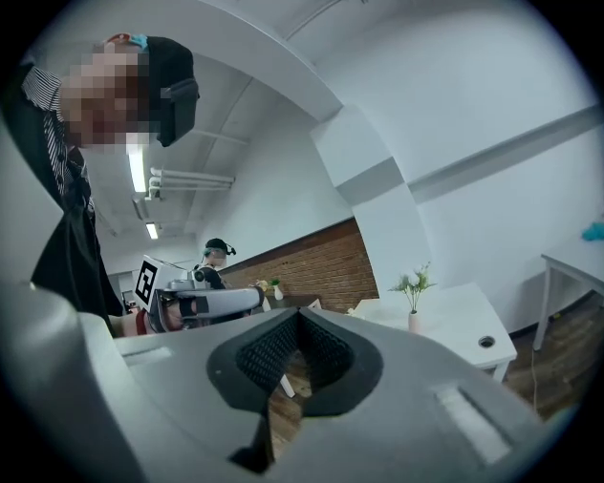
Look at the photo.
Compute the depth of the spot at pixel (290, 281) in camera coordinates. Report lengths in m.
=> 1.74 m
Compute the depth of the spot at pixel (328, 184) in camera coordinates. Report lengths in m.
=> 1.11 m
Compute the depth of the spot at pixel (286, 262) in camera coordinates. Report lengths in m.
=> 1.74 m
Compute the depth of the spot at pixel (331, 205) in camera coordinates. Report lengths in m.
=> 1.13 m
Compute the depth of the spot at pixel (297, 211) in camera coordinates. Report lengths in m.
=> 1.35 m
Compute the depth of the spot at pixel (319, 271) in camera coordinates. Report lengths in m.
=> 1.45 m
